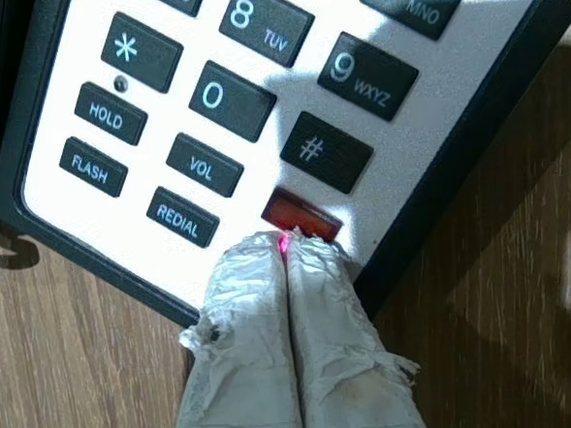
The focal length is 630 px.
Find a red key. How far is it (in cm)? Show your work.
Location: (301, 213)
Opposite edges: (268, 202), (335, 235)
Size in the image = √((335 − 268)² + (235 − 202)²) = 75 px
Actual size ≈ 1.4 cm
Depth = focal length × actual size / size in the image = 630 × 1.4 / 75 = 11.8 cm
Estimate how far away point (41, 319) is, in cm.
18.9
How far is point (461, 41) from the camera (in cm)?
9.8
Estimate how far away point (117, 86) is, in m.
0.121
